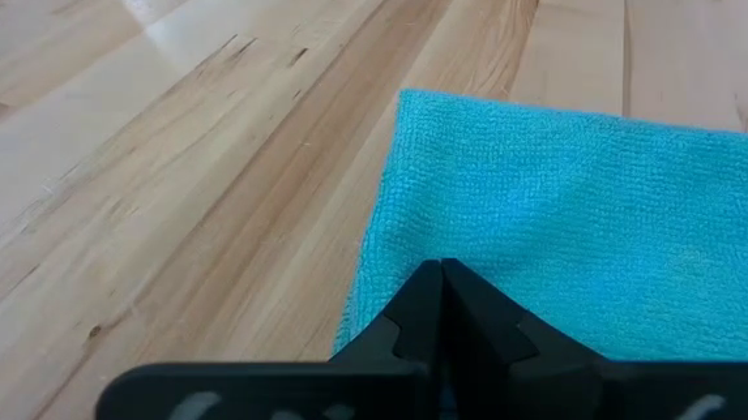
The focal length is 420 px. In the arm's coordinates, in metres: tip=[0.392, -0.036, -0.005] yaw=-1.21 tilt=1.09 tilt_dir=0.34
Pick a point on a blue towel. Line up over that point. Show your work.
Blue towel: at (631, 222)
Where the gripper would land: (435, 288)
Gap right in the image ≈ 0.057 m
Gap up in the image ≈ 0.018 m
Image right, in the arm's axes = (cos(yaw), sin(yaw)) = (cos(-1.21), sin(-1.21)) = (0.353, -0.936)
Image up, in the arm's axes = (-sin(yaw), cos(yaw)) = (0.936, 0.353)
Move = gap right × image right + gap up × image up = 0.057 × (0.353, -0.936) + 0.018 × (0.936, 0.353) = (0.037, -0.047) m
Target = tip + move = (0.392, -0.036) + (0.037, -0.047) = (0.429, -0.083) m
Length of the move = √(0.037² + (-0.047)²) = 0.060 m
Lined up before the move (within 0.02 m)? 0.060 ≥ 0.02, so no
